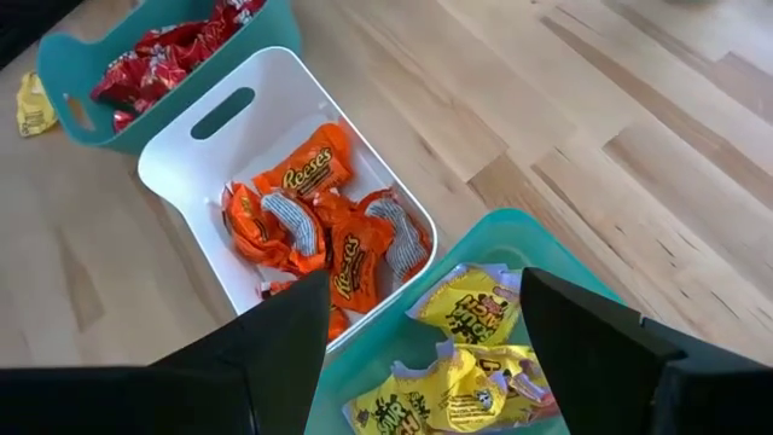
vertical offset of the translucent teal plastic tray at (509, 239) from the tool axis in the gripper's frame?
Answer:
Down 5.0 centimeters.
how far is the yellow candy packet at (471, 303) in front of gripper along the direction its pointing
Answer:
Roughly 11.3 centimeters.
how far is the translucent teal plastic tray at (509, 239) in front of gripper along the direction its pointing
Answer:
Roughly 14.4 centimeters.
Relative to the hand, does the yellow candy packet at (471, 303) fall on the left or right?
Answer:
Right.
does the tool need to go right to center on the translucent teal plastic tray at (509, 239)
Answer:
Yes.
